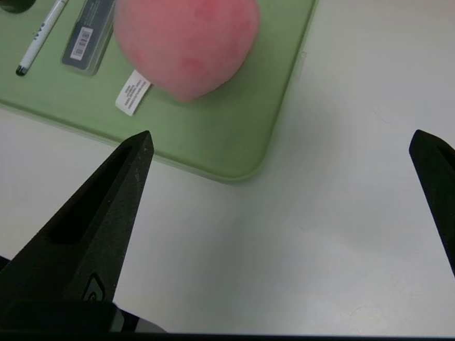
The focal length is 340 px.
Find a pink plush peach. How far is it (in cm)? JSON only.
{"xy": [187, 14], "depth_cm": 25.0}
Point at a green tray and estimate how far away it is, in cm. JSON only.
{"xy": [212, 131], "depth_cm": 32.1}
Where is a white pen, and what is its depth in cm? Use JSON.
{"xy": [53, 15], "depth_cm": 35.9}
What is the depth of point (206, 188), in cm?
31.6
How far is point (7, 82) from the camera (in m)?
0.362
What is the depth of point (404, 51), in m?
0.308
